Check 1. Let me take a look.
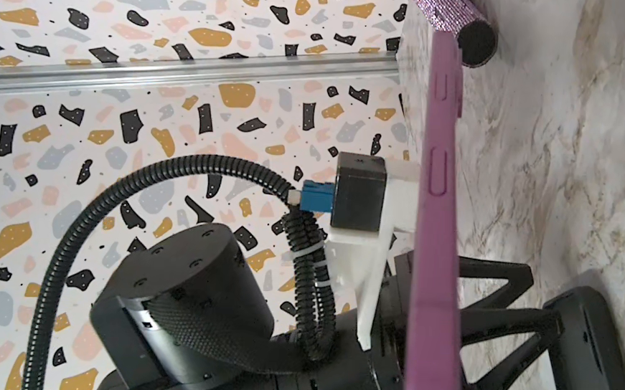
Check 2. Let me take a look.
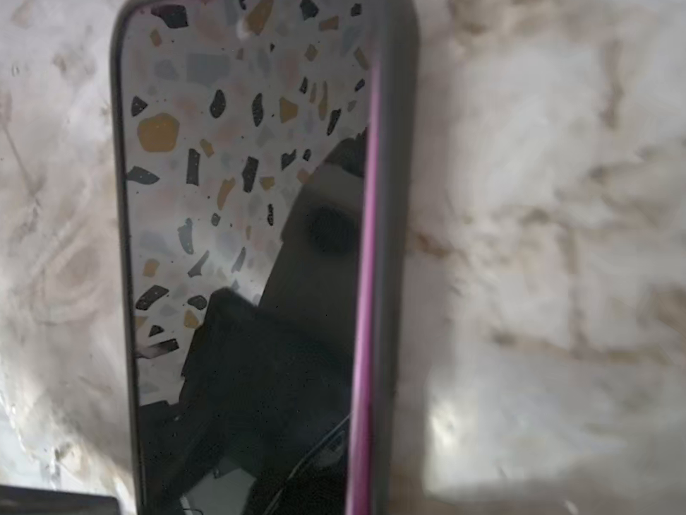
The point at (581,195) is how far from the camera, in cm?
Roughly 7.2 cm.
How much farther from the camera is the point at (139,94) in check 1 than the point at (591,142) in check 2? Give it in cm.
89.6 cm.
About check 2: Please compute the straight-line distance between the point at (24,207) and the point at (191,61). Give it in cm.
Roughly 9.6 cm.
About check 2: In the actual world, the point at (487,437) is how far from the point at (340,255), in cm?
Roughly 4.0 cm.
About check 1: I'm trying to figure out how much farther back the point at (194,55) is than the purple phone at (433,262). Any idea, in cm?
Roughly 85.3 cm.
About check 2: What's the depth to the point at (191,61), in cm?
Roughly 10.1 cm.
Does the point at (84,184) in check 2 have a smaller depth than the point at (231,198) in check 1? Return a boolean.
True
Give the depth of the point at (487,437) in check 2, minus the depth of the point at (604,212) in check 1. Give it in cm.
-13.4 cm.
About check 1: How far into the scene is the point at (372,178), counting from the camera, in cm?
Roughly 22.5 cm.
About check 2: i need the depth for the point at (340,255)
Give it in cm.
Roughly 8.5 cm.
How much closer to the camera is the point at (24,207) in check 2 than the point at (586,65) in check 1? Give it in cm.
6.6 cm.
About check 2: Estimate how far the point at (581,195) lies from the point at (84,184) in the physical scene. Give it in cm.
Roughly 12.7 cm.
